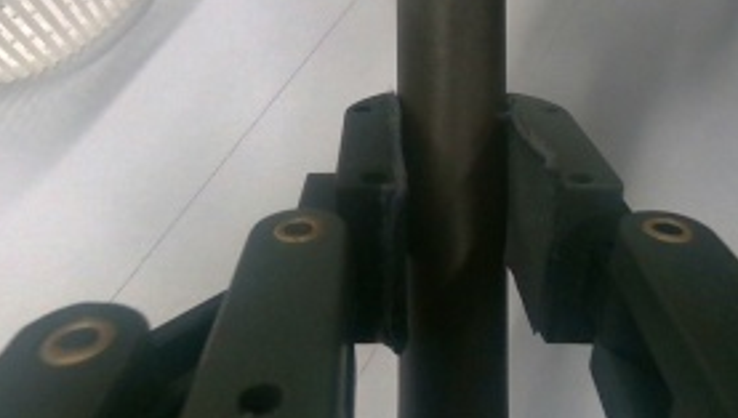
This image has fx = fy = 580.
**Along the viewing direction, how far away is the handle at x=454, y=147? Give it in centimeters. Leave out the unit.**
10.1

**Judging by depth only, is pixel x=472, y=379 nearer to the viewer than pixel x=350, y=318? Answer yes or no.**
No.

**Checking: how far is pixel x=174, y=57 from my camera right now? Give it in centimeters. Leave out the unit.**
26.6

